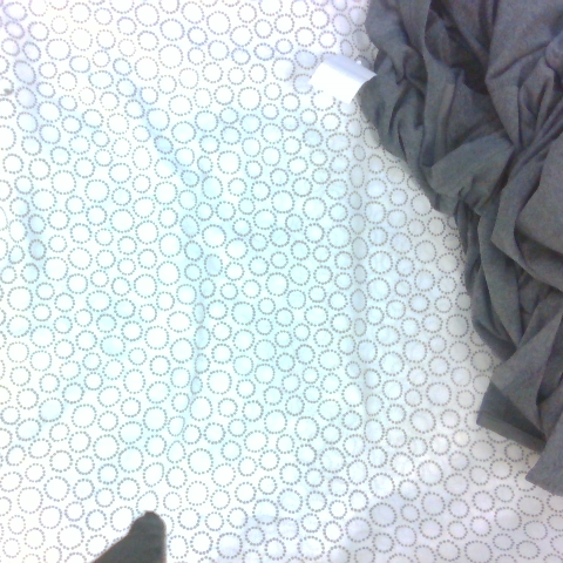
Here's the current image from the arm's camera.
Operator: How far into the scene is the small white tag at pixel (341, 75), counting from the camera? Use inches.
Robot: Roughly 19.4 in.
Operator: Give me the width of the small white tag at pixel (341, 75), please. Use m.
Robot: The small white tag at pixel (341, 75): about 0.035 m.
